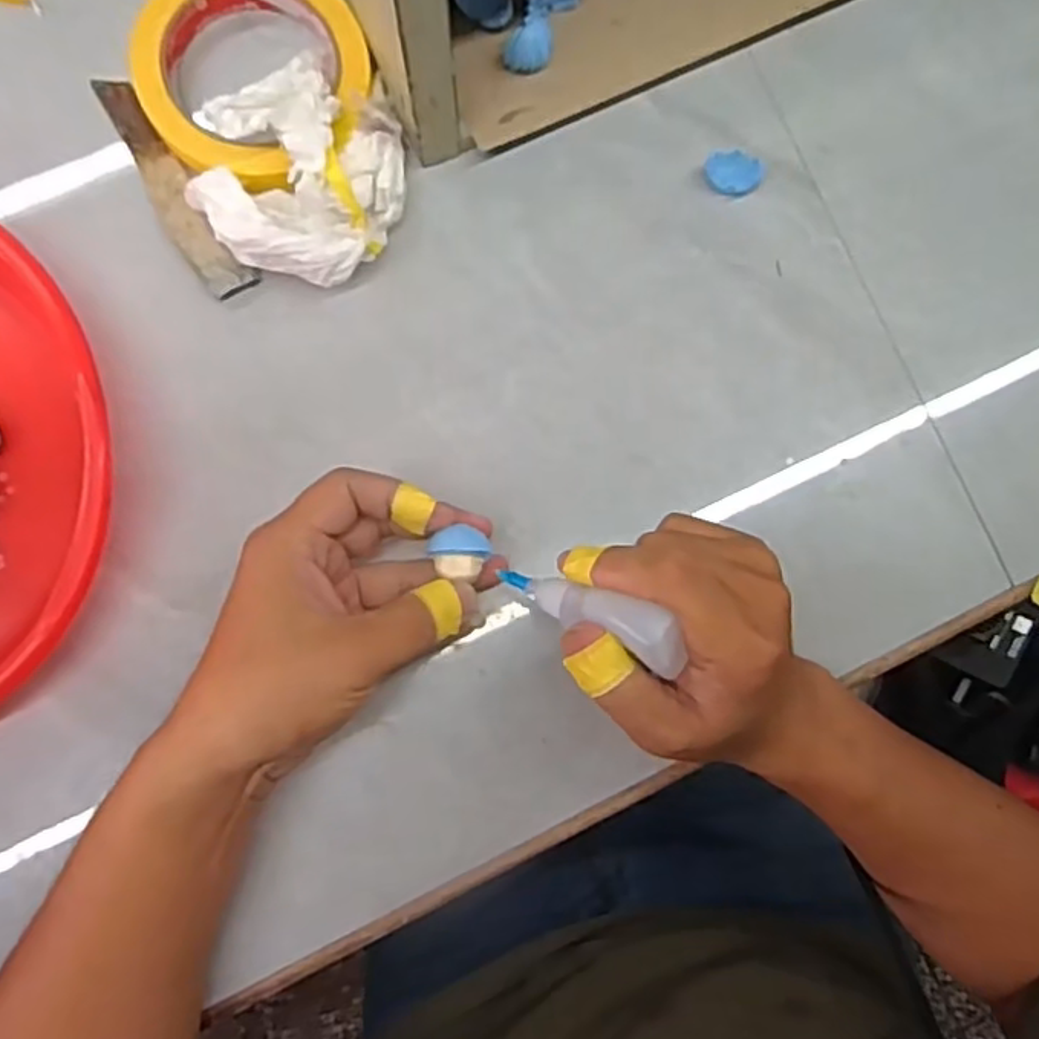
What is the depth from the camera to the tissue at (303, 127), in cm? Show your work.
Opposite edges: (310, 50), (310, 285)
Actual span parallel to the image plane ~ 10.8 cm
Span in pixels = 285 - 50 = 235 px
Focal length ~ 860 px
Depth = focal length * actual span / span in pixels = 860 * 10.8 / 235 = 39.5 cm
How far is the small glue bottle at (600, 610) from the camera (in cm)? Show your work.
Opposite edges: (500, 572), (686, 663)
Actual span parallel to the image plane ~ 8.2 cm
Span in pixels = sqrt((686 - 500)**2 + (663 - 572)**2) = 207 px
Depth = focal length * actual span / span in pixels = 860 * 8.2 / 207 = 34.1 cm
